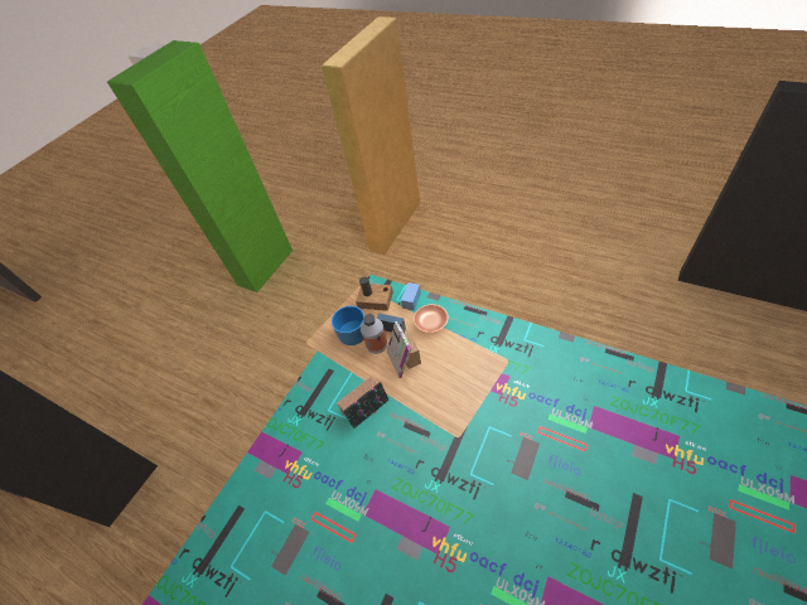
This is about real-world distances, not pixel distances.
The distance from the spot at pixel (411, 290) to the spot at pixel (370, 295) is 0.124 m.
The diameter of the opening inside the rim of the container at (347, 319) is 0.086 m.
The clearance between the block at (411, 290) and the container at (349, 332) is 0.115 m.
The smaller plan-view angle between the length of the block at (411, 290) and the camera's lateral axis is 72 degrees.
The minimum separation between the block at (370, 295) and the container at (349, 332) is 0.043 m.
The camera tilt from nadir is 39 degrees.
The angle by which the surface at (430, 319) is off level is 2 degrees.
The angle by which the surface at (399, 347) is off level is 68 degrees.
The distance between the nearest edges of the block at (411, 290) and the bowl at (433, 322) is 0.018 m.
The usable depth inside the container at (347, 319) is 0.063 m.
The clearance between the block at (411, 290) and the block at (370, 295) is 0.041 m.
